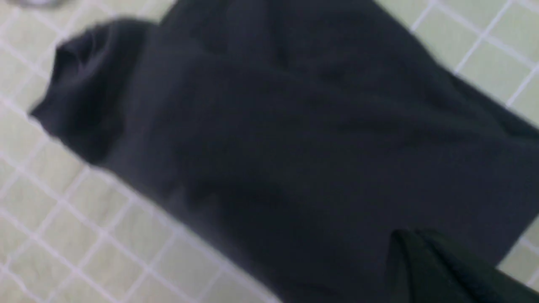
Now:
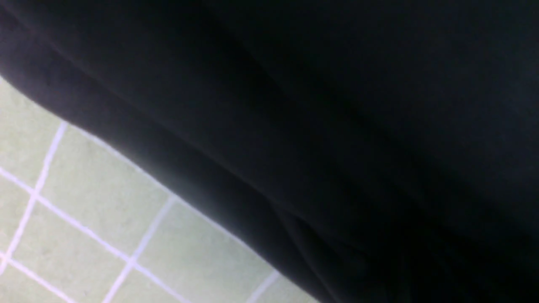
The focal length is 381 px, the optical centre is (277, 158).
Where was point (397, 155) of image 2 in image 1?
[303, 250]
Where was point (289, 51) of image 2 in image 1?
[262, 213]
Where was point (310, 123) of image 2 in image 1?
[270, 238]
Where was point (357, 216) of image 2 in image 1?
[290, 276]
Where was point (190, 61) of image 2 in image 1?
[226, 217]
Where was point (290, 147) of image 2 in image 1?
[263, 248]
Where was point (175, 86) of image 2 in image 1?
[220, 226]
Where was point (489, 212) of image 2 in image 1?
[338, 271]
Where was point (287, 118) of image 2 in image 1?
[262, 237]
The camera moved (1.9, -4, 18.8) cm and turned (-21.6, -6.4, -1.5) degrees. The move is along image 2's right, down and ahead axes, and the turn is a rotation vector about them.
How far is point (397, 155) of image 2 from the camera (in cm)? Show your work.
In image 1: (303, 250)
Lens distortion: small
Corrected for the turn = (303, 250) rotated by (21.6, 6.4, 1.5) degrees = (345, 106)
Parallax in x = 345 - 397 = -52 px
Pixels from centre = 345 - 277 = 68 px
Depth = (focal length * move right - pixels from centre * move ahead) / parallax = (381 * 1.9 - 68 * 18.8) / (-52) = (723.9 - 1278.4) / (-52) = -554.5 / (-52) = 10.7 cm
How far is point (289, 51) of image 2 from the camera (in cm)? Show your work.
In image 1: (262, 213)
Lens distortion: small
Corrected for the turn = (262, 213) rotated by (21.6, 6.4, 1.5) degrees = (306, 67)
Parallax in x = 306 - 289 = 17 px
Pixels from centre = 306 - 277 = 29 px
Depth = (focal length * move right - pixels from centre * move ahead) / parallax = (381 * 1.9 - 29 * 18.8) / 17 = (723.9 - 545.2) / 17 = 178.7 / 17 = 10.5 cm
